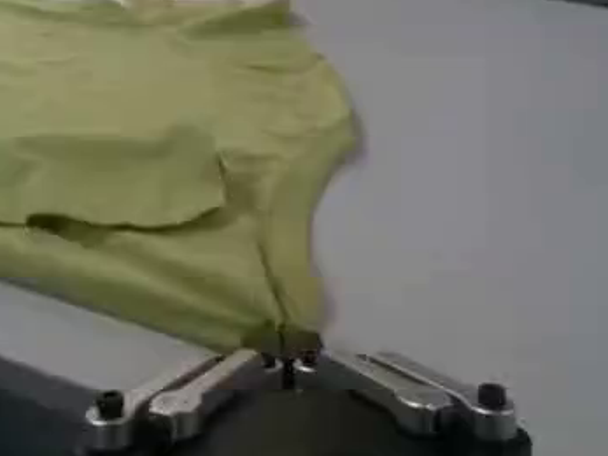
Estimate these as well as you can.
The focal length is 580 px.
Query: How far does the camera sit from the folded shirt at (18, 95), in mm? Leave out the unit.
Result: 367
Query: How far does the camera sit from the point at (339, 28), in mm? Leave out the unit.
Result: 509
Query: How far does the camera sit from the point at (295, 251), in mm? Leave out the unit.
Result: 287
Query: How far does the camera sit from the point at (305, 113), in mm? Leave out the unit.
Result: 386
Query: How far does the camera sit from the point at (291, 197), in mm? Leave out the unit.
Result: 318
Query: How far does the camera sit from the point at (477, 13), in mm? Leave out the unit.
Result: 576
